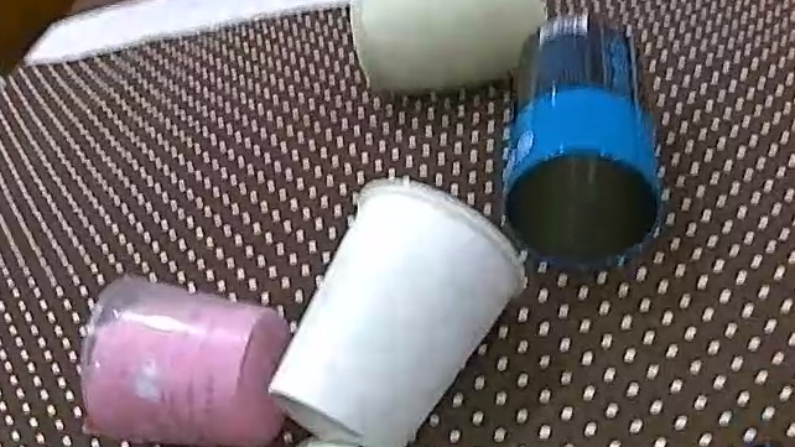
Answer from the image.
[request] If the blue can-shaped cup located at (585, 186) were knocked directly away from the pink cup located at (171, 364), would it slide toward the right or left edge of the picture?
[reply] Right
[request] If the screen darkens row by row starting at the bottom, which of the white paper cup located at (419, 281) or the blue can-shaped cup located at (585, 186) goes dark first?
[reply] The white paper cup
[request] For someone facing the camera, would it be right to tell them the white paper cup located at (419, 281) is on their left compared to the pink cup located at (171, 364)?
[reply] Yes
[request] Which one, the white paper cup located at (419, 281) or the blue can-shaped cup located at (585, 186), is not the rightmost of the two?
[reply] The white paper cup
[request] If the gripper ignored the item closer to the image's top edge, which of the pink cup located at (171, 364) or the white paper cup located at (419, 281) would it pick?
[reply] The pink cup
